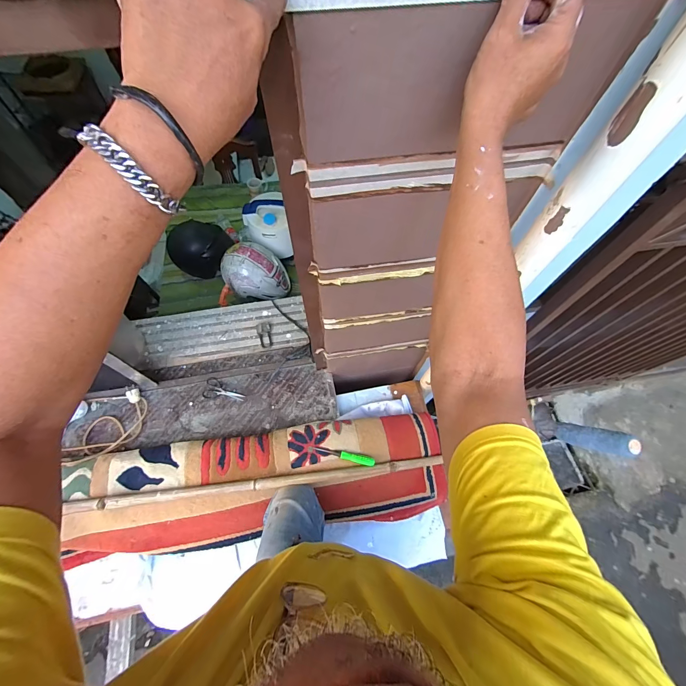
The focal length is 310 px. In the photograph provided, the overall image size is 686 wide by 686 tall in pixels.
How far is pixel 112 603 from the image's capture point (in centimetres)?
81.7

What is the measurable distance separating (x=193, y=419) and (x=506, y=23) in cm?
110.7

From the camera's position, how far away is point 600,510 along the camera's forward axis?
1823 mm

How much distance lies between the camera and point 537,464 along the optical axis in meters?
0.23

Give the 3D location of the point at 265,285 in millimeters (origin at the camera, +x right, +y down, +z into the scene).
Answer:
(-365, -268, 1456)

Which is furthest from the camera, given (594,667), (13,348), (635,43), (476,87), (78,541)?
(78,541)

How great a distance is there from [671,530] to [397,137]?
2.65 meters

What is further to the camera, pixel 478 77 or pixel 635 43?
pixel 635 43

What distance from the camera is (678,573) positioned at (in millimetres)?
1698

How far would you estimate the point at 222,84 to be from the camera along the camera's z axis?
0.20 meters

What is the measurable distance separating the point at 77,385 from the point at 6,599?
11.6 cm

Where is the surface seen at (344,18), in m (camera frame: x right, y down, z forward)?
(0.002, -0.290, 0.279)

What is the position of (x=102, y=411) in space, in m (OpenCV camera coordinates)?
(-0.777, 0.222, 1.006)

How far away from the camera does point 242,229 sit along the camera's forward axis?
1.78 metres

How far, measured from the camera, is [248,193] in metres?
1.99

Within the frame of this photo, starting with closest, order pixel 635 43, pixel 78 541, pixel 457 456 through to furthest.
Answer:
1. pixel 457 456
2. pixel 635 43
3. pixel 78 541

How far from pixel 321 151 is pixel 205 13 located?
0.690ft

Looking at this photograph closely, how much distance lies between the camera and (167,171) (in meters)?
0.20

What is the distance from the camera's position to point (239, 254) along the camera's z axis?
1.39 meters

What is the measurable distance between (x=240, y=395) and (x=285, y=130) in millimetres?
857

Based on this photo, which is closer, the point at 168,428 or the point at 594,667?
the point at 594,667

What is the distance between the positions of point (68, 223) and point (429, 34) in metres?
0.35
